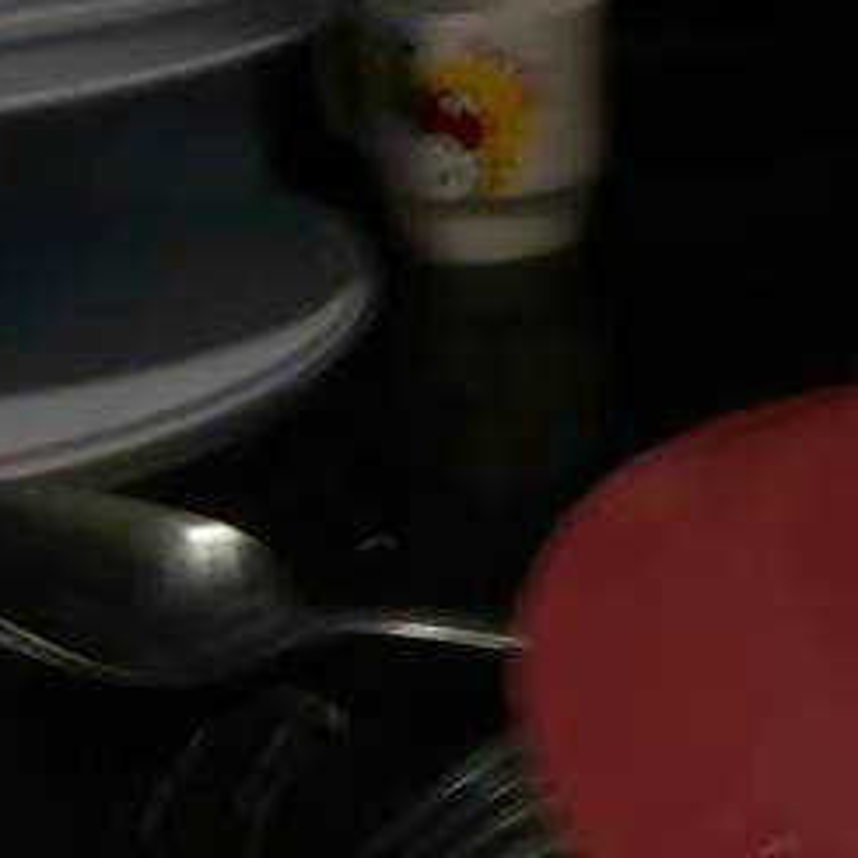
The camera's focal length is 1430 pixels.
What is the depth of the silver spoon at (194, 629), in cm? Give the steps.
True span ≈ 2.9 cm
Edge pixels: (184, 688), (215, 522)
Apparent span = √((215 - 184)² + (688 - 522)²) = 169 px
Distance = focal length × true span / apparent span = 1430 × 2.9 / 169 = 24.5 cm
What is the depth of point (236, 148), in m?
0.474
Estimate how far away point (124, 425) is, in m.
0.338
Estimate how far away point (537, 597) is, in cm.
23.8
